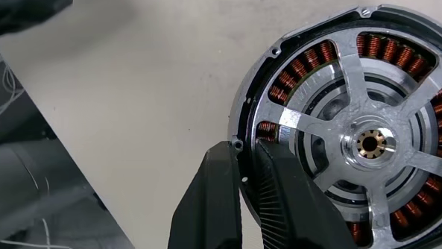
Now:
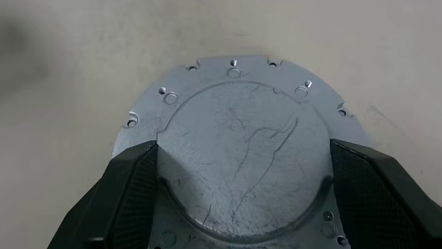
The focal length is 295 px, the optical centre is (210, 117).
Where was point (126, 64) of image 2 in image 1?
out of view
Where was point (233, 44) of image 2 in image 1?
out of view
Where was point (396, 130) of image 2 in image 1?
out of view
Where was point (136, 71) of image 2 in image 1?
[216, 3]
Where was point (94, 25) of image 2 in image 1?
out of view
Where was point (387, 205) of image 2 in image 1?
on the gripper
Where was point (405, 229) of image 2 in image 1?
on the gripper
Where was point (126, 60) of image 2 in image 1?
out of view
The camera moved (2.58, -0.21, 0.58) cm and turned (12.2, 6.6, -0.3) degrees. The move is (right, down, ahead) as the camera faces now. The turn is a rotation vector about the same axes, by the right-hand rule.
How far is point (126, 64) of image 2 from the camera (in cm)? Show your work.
In image 1: out of view, so can't triangulate
Depth by eye: about 16.7 cm
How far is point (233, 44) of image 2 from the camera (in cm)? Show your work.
In image 1: out of view, so can't triangulate
Depth by eye: about 17.4 cm
